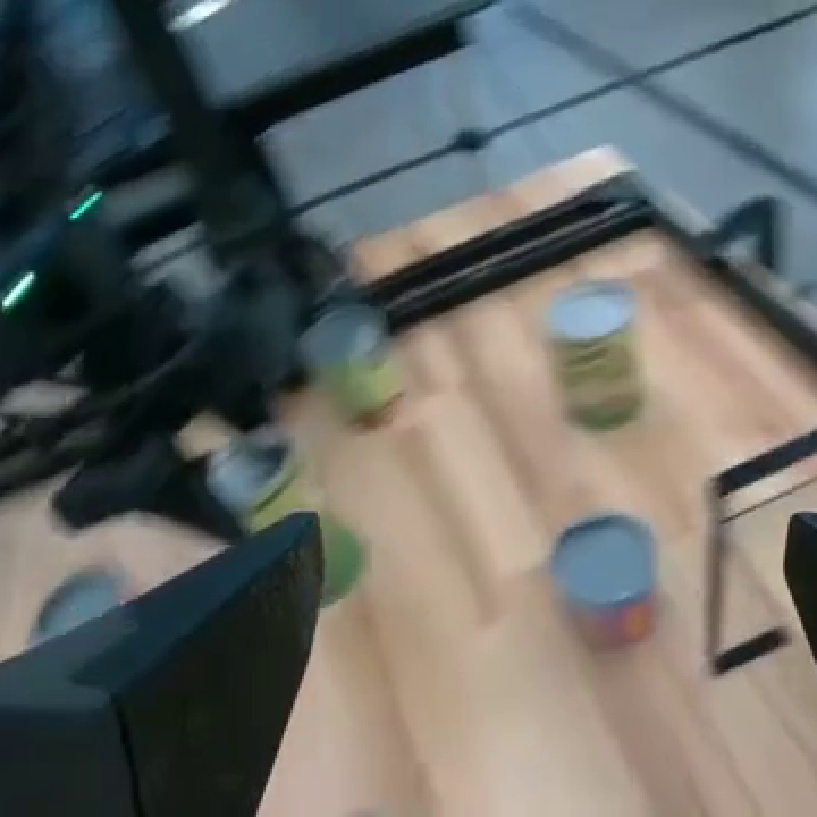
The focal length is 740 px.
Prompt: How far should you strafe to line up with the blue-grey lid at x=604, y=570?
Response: right 5.3 cm

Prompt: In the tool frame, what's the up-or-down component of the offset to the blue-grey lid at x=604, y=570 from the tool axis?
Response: down 18.9 cm

